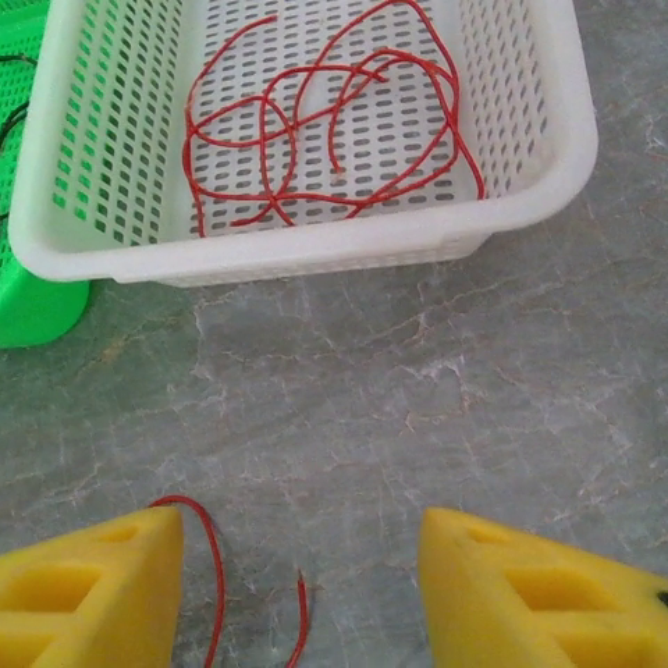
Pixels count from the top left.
Q1. Please estimate how far the white basket seen at [309, 251] lies ahead of the gripper tips along its pointing axis. (in mm)
A1. approx. 142 mm

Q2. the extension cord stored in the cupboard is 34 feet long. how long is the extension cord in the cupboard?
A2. 34 feet

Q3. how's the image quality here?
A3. it's a bit soft and grainy, but the main things are still easy to make out.

Q4. distance left right from fingers to the white basket seen at [309, 251] in mm?
A4. 3 mm right

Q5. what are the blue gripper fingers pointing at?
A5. the gripper fingers are yellow, not blue

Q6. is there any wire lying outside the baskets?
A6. yes, there's some on the grey surface near the bottom of the photo.

